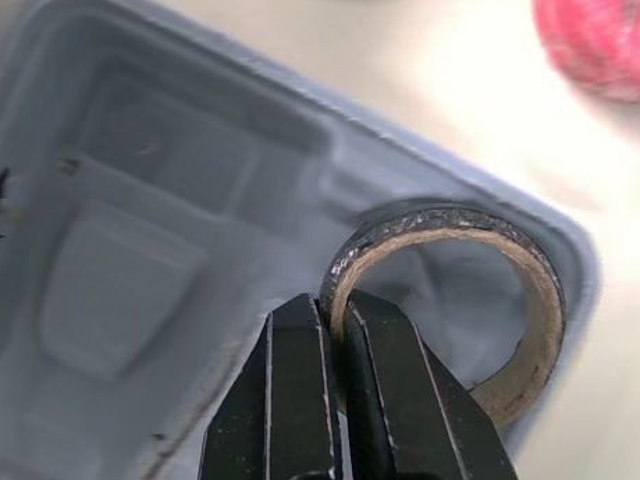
In the comparison between the point at column 138, row 400 and the point at column 451, row 416, the closer to the camera is the point at column 451, row 416.
Looking at the point at column 464, row 309 and the point at column 317, row 400, the one further back is the point at column 464, row 309.
The direct distance between the point at column 3, row 82 and the point at column 451, row 416 works out to 9 centimeters.
The depth at the point at column 3, row 82 is 9 centimeters.
The depth at the point at column 566, row 48 is 11 centimeters.
In this image, the depth of the point at column 212, row 329 is roughly 10 centimeters.
The point at column 464, row 309 and the point at column 212, row 329 are 5 centimeters apart.
